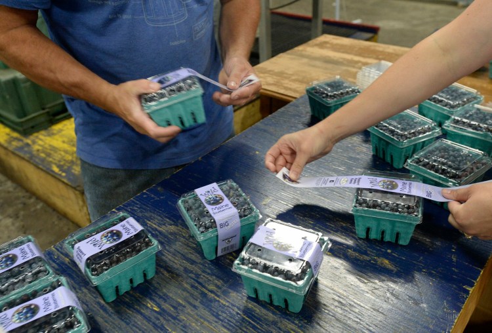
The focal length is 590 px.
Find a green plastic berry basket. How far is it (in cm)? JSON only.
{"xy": [278, 262], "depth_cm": 83.3}
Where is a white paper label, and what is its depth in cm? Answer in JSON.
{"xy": [289, 246], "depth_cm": 85.0}
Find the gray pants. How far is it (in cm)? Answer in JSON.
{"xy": [117, 185], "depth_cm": 119.3}
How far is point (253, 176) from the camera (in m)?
1.11
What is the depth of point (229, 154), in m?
1.19
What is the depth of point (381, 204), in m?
0.93
